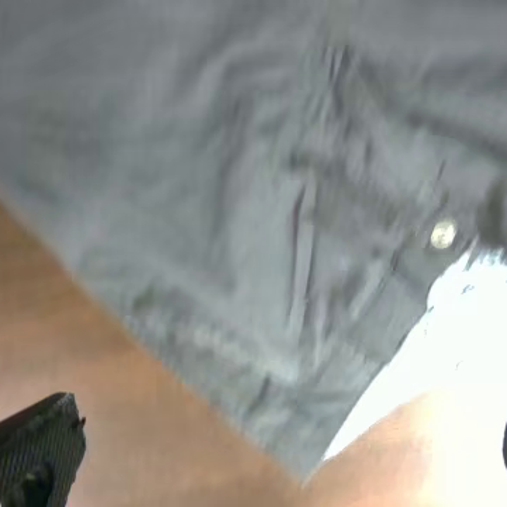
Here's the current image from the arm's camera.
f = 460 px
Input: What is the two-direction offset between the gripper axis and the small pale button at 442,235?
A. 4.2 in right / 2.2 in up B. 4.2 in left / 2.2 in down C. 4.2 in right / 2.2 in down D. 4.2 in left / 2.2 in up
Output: C.
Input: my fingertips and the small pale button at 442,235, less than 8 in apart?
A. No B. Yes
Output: A.
